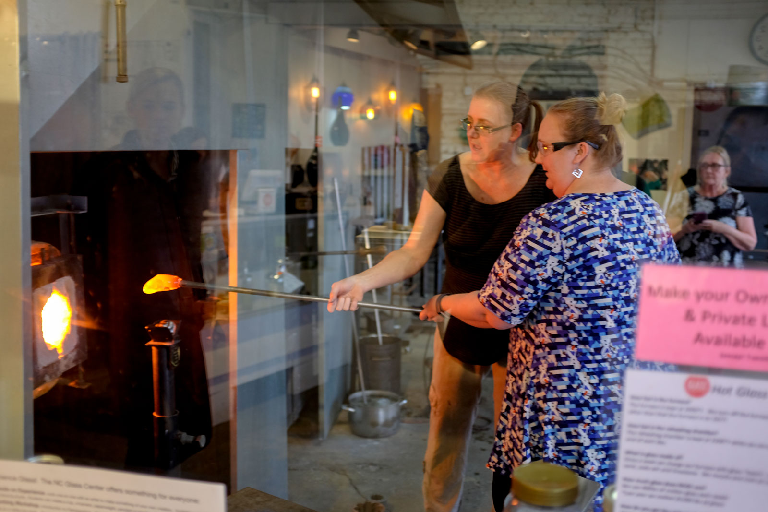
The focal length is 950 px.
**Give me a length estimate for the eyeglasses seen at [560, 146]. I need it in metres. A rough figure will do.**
0.2

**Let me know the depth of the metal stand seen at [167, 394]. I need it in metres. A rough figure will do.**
3.2

